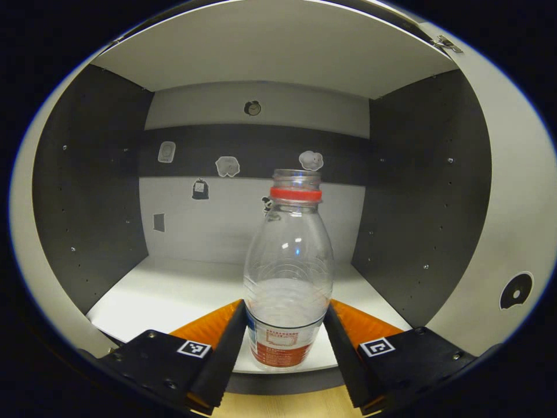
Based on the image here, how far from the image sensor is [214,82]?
0.953 ft

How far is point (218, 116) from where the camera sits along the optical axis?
315 mm

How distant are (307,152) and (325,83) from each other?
179 millimetres

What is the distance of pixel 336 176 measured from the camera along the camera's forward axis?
36.8 cm

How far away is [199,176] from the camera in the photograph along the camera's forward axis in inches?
13.40

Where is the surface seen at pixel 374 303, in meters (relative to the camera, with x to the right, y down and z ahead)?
(0.172, 0.193, 0.261)

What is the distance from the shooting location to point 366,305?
0.260m

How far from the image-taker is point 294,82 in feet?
0.982

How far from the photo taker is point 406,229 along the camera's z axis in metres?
0.241

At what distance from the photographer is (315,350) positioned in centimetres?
16.8

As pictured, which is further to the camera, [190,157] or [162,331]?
[190,157]

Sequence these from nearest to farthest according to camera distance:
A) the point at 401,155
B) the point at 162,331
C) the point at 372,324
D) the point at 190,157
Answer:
the point at 372,324 < the point at 162,331 < the point at 401,155 < the point at 190,157

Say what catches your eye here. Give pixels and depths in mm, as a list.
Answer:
- back wall (238, 220): 370 mm
- white cabinet shelf (169, 290): 263 mm

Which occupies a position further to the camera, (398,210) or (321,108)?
(321,108)

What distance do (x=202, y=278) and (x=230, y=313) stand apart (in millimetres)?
256

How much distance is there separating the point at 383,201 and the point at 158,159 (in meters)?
0.462

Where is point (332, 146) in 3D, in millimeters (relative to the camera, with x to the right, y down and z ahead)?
(111, -148, 352)

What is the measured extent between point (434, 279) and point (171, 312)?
383mm
